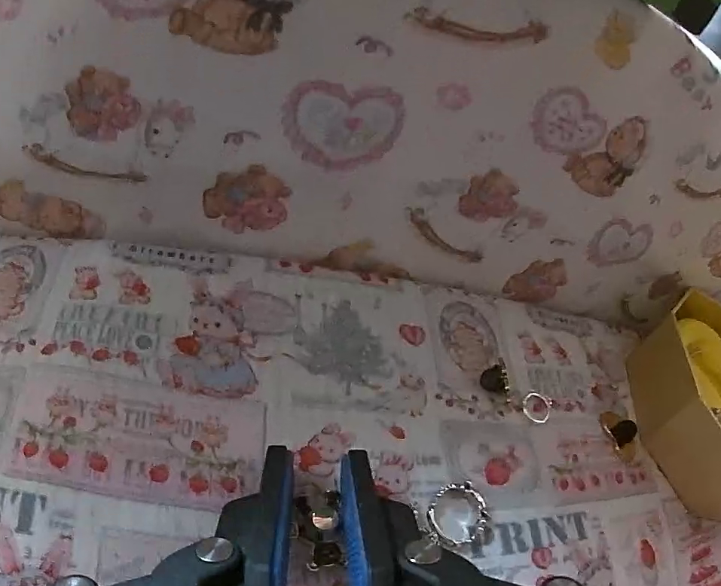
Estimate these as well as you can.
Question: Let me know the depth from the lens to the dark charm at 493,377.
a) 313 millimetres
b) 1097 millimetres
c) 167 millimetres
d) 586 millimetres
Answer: c

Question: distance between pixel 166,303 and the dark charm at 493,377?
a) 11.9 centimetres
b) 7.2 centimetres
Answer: a

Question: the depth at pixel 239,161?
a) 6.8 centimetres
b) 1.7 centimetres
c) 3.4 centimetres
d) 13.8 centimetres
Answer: d

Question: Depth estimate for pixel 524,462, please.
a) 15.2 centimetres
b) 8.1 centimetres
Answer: a

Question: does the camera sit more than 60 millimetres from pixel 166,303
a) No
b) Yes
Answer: b

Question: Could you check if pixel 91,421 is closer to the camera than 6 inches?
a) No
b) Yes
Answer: b

